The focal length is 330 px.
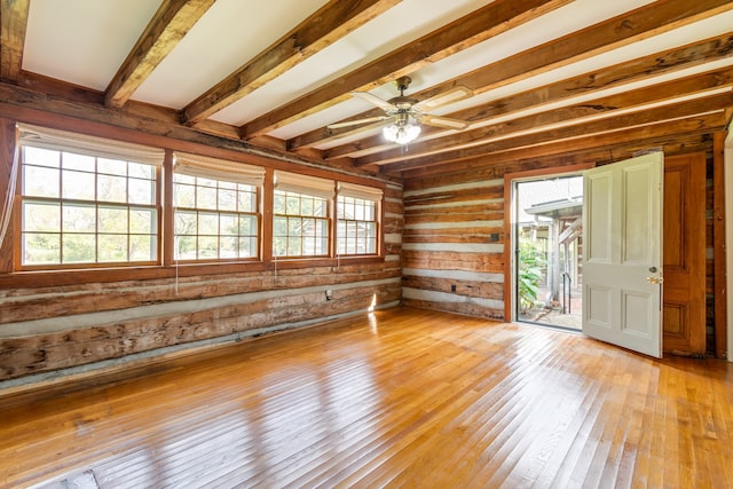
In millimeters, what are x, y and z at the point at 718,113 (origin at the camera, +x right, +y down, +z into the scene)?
(3915, -1452, 3686)

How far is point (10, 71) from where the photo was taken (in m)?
2.70

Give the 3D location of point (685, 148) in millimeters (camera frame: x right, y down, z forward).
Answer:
(3909, -1179, 4062)

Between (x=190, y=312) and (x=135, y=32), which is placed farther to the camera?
(x=190, y=312)

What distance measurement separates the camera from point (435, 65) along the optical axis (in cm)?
276

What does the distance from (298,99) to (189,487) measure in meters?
3.27

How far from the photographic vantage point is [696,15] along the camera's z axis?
1.95m

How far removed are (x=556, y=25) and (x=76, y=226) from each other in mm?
4437

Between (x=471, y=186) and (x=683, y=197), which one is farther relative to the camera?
(x=471, y=186)

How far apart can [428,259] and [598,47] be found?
4541mm

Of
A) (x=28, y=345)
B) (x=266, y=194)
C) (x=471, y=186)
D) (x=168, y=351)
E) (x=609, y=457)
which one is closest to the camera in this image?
(x=609, y=457)

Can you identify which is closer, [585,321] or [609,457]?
[609,457]

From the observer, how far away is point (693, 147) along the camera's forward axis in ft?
13.2

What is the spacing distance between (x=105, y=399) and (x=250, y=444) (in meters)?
1.55

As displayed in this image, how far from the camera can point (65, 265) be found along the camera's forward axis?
3162 mm

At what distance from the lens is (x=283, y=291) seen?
484cm

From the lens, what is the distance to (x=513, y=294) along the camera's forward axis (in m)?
5.48

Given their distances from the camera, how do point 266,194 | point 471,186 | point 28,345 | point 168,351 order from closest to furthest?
1. point 28,345
2. point 168,351
3. point 266,194
4. point 471,186

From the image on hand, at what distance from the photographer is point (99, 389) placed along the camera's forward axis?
9.68ft

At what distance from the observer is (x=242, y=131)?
14.1ft

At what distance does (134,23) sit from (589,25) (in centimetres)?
312

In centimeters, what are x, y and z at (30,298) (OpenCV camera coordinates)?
(-300, 48, 296)

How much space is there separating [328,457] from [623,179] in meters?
4.55
